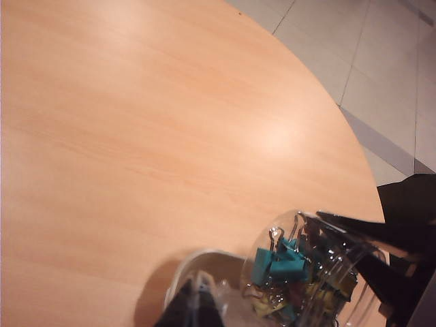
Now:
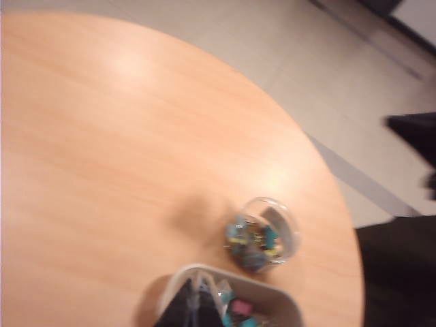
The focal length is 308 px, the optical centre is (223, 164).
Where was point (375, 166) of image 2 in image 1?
[383, 118]
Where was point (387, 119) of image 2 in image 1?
moved
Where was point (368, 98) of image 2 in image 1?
[377, 45]
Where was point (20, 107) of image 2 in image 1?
out of view
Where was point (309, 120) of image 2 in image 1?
[315, 72]
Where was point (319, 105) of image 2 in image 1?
[324, 55]
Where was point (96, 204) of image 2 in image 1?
[84, 179]
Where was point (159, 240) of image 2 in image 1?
[163, 217]
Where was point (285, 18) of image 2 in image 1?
out of view
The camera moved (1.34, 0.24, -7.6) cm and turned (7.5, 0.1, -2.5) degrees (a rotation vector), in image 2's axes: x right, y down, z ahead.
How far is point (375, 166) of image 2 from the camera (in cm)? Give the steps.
Same point in image 1: (383, 118)
Lens distortion: small
With the camera's turn undone = (383, 118) rotated by (-7.5, -0.1, 2.5) degrees = (382, 166)
Shift in x = 382 - 375 = 7 px, too small to triangulate
Depth by eye ≈ 218.9 cm
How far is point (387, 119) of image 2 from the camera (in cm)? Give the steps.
Same point in image 1: it moved, so can't triangulate
Depth by eye ≈ 34.4 cm
